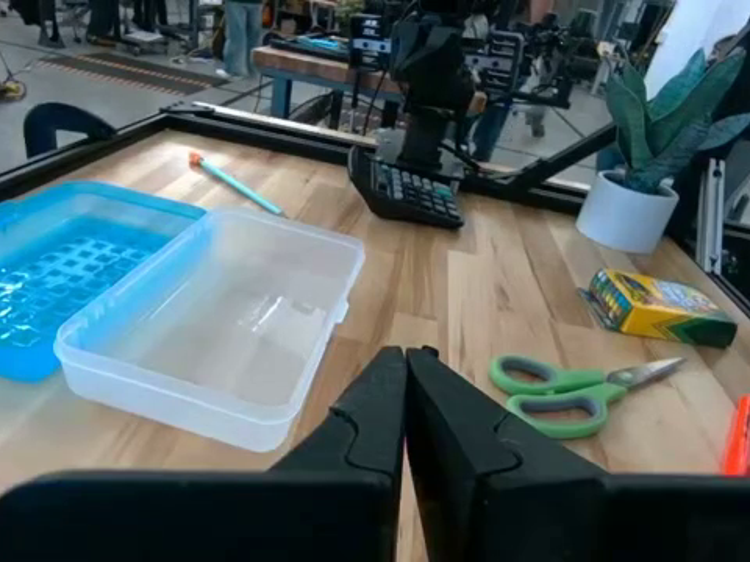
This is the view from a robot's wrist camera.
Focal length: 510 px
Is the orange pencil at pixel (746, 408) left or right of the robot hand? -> right
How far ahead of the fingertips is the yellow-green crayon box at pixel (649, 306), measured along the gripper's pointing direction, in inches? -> approximately 12.2 inches
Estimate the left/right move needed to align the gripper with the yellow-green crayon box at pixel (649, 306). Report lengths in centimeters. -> right by 23.5 centimeters
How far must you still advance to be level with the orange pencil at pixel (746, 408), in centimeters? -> approximately 21.6 centimeters
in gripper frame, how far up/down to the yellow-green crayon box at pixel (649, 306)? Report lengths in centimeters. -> down by 11.1 centimeters
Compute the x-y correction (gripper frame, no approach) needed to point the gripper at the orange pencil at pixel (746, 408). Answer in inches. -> right by 10.5 inches; down by 6.0 inches
